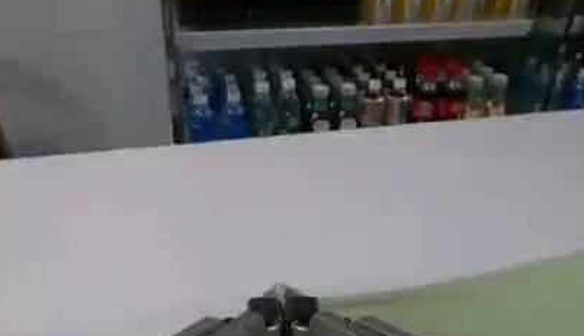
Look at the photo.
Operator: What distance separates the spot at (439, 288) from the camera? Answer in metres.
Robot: Close to 0.261 m.
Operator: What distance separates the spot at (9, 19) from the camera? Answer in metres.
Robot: Close to 1.463 m.
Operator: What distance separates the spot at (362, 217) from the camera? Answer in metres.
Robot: Close to 0.319 m.
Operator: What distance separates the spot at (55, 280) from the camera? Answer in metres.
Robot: Close to 0.251 m.
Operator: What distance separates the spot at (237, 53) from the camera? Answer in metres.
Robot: Close to 1.311 m.
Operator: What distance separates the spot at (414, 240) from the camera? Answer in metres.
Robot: Close to 0.299 m.
